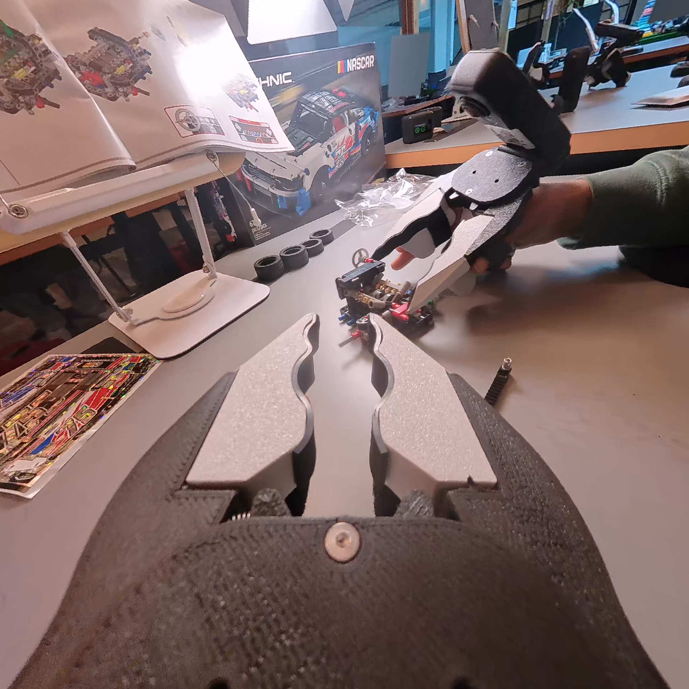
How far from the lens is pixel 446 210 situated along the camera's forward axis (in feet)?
0.962

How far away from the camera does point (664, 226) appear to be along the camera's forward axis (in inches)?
10.34

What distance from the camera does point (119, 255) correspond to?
179.3cm

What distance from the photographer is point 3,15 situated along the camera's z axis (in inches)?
9.41

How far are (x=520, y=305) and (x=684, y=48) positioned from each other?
8.993 ft

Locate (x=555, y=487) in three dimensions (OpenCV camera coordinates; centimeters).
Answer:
(4.6, 3.1, 6.3)

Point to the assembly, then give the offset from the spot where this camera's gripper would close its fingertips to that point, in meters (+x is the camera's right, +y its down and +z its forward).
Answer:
(373, 294), offset (0.029, -0.036, 0.142)

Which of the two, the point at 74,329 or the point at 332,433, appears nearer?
the point at 332,433

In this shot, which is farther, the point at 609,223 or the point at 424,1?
the point at 424,1

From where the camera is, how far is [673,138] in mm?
442

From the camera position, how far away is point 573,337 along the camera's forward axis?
0.787 ft

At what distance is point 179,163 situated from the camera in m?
0.318

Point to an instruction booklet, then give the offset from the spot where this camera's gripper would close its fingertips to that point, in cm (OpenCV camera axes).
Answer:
(112, 93), offset (-23.1, -23.5, 13.4)

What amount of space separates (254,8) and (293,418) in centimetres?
72.3

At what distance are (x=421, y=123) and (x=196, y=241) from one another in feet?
4.738

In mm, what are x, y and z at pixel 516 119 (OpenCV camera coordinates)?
(125, -164, 211)

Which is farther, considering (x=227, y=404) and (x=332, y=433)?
(x=332, y=433)

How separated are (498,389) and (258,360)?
180 millimetres

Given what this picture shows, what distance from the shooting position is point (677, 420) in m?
0.175
